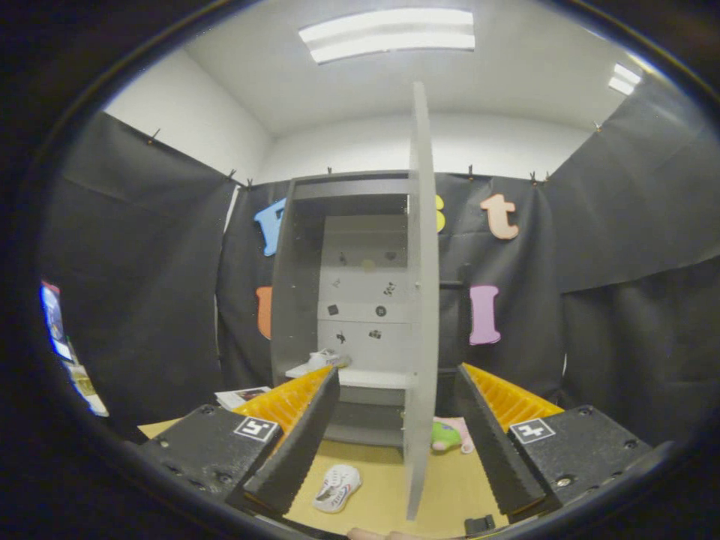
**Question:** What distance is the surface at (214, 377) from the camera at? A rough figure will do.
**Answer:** Approximately 1.02 metres.

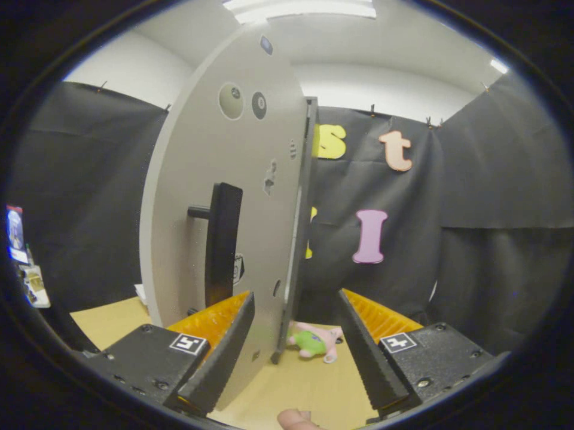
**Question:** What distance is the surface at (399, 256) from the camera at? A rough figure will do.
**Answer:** Approximately 0.80 metres.

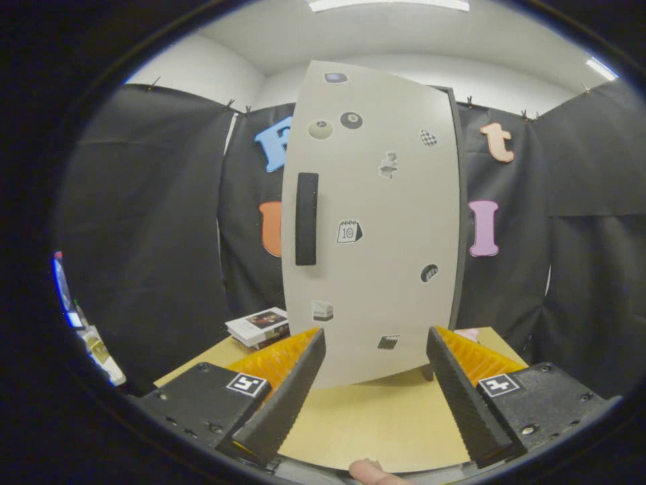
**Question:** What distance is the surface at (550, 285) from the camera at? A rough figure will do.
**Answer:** Approximately 0.60 metres.

